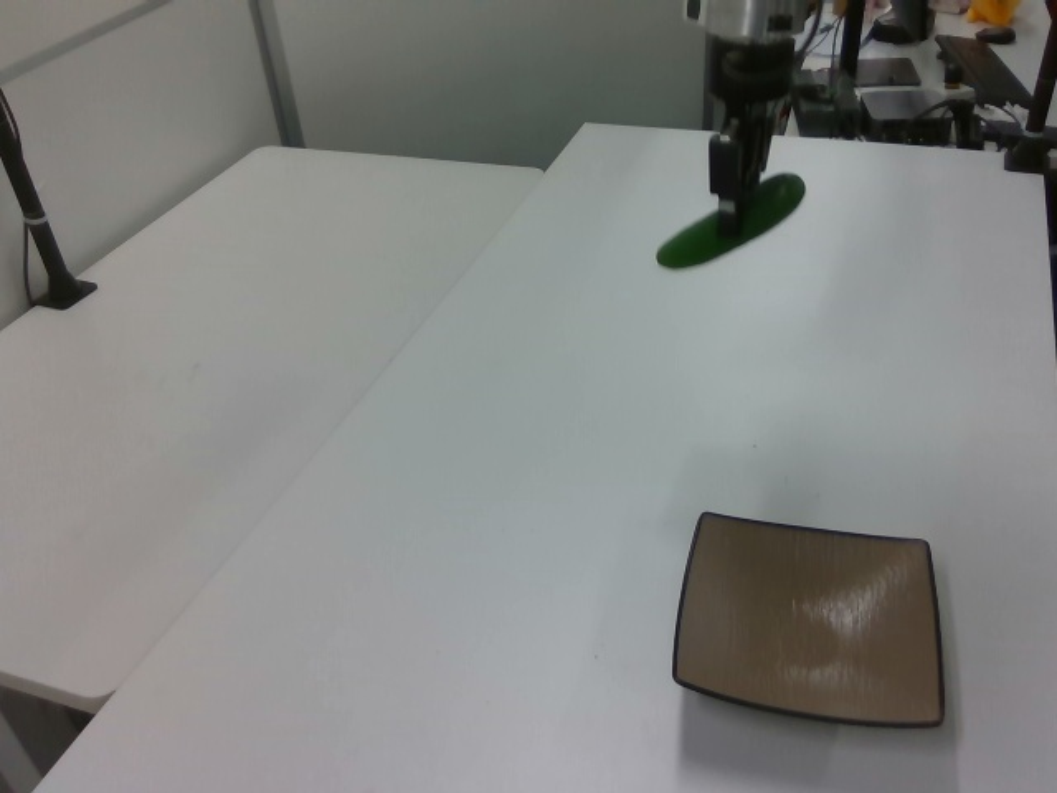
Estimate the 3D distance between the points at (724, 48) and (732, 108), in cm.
5.2
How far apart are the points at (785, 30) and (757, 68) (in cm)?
3.8
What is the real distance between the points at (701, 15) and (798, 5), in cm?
9.8
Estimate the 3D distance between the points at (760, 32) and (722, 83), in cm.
5.7
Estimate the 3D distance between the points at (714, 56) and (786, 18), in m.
0.073
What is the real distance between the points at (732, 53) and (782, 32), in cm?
4.6
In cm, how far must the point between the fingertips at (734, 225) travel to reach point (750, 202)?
3.0
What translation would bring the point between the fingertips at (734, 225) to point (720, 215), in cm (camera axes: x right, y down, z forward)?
-1.9, -0.4, -3.3
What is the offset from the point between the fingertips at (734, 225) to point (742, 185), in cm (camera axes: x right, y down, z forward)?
-0.3, -2.8, -5.2
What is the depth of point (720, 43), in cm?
93.0
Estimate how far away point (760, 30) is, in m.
0.873
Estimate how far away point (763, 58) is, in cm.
89.0
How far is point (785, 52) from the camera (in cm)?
89.5
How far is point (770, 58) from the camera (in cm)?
89.1
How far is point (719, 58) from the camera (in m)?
0.911
